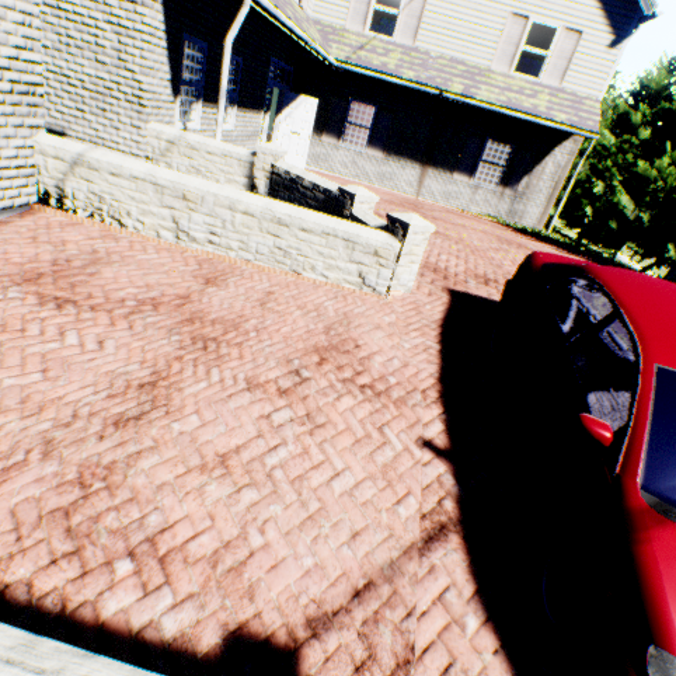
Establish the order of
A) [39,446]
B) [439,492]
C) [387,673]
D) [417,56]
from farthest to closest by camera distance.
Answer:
[417,56] → [439,492] → [39,446] → [387,673]

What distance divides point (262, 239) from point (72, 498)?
381cm

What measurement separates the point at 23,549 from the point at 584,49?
61.0 ft

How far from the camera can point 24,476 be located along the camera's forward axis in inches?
111

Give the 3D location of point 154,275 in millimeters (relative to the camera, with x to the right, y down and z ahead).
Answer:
(-2143, -721, 5289)

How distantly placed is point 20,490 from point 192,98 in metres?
9.13

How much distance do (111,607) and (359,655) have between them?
56.8 inches

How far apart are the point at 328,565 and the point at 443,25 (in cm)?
1708

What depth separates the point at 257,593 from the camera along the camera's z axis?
8.82ft

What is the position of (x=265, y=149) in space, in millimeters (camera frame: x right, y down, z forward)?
(-1229, -3189, 7737)

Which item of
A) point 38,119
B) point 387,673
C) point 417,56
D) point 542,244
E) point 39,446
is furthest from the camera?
point 417,56

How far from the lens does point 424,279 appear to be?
6.68m

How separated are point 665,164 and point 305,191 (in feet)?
72.6

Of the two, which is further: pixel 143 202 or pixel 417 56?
pixel 417 56

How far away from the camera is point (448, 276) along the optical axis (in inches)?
281

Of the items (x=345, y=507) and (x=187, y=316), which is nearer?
(x=345, y=507)

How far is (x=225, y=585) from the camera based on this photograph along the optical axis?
8.76ft

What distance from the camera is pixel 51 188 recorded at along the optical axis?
5948 mm

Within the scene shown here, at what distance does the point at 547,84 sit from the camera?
15077mm

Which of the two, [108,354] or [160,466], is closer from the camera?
[160,466]

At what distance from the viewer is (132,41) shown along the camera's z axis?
7.41m

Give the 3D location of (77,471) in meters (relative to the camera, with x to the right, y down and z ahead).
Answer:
(-1.69, 0.87, 2.90)

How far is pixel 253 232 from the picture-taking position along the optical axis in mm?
5745
